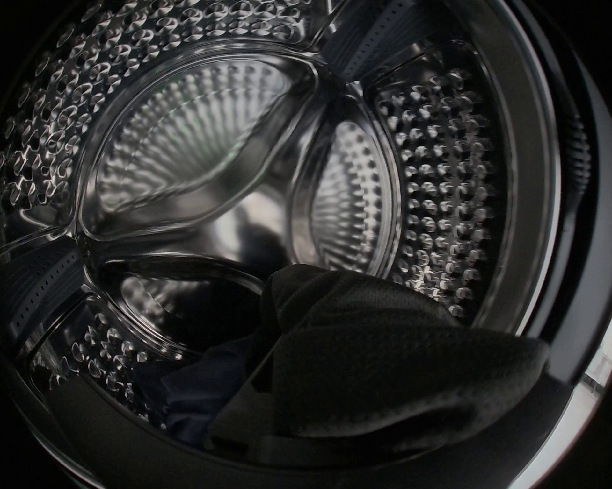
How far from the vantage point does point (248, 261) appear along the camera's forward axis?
18.4 cm

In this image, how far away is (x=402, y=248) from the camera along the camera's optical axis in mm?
266

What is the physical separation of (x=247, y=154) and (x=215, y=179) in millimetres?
42

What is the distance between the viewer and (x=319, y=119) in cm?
18.0

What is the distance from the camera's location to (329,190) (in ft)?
0.676

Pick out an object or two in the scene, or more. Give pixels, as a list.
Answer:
- steel drum (192,147)
- dark blue cloth (192,394)
- black garment (396,375)

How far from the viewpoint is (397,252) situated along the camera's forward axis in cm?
27.5

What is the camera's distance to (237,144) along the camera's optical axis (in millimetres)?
149

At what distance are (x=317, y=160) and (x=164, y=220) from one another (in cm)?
18.6

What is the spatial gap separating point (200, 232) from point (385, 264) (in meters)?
0.292

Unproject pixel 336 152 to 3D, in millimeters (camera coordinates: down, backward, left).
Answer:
(-127, -208, -42)

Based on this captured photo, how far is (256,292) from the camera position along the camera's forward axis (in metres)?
0.193

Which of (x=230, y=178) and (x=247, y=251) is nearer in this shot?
(x=230, y=178)

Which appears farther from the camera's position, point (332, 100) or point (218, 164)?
point (332, 100)

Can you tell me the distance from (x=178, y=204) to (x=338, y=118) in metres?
0.231

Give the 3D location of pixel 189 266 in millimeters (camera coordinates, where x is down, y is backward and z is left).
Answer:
(26, -165, 133)

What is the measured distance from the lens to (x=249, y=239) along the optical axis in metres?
0.177
